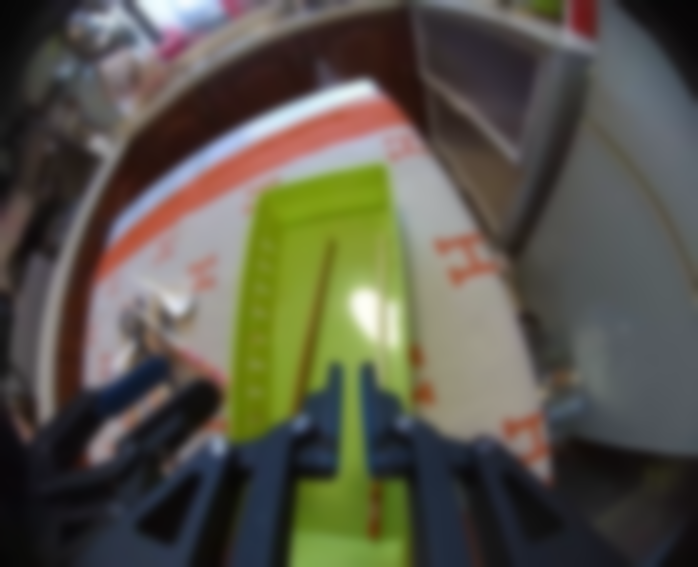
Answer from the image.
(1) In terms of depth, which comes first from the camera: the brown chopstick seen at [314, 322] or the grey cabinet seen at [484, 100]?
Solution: The brown chopstick.
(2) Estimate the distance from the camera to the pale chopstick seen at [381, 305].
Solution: 7.7 in.
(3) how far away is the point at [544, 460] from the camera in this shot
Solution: 5.0 in.
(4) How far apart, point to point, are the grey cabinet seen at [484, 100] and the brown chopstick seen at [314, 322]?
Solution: 25.8 in.
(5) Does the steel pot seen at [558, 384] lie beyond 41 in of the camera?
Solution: No.
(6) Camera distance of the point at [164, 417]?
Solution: 3.0 in.
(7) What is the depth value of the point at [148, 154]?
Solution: 27.8 in.
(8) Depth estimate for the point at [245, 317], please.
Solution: 7.2 in.
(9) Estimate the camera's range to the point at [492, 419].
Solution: 5.9 in.
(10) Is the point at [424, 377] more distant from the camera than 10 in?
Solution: No.
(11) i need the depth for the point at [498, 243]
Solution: 29.0 in.
